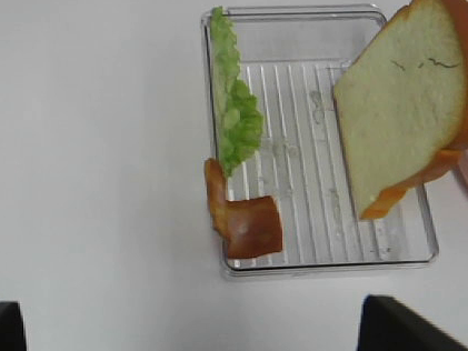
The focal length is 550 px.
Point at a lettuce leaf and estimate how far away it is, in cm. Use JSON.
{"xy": [238, 118], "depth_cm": 34.0}
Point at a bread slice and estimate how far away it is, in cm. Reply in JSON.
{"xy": [416, 94], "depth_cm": 32.2}
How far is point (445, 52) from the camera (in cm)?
29.6
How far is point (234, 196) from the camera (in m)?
0.393
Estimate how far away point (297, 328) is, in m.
0.362
